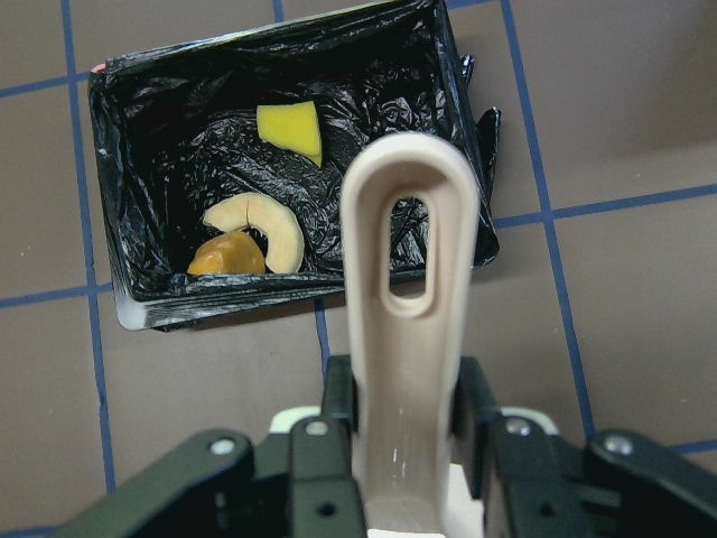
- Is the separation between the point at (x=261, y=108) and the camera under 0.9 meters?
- Yep.
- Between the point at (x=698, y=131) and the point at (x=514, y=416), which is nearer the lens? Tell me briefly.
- The point at (x=514, y=416).
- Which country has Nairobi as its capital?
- Kenya
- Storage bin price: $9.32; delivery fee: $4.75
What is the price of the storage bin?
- The storage bin costs $9.32.
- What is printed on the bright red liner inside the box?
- The liner is black, with no visible print.
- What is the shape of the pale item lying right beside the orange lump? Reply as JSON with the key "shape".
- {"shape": "curved"}
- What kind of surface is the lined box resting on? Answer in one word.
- Tile
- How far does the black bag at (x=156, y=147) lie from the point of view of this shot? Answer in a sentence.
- It's roughly 0.51 meters from the lens.
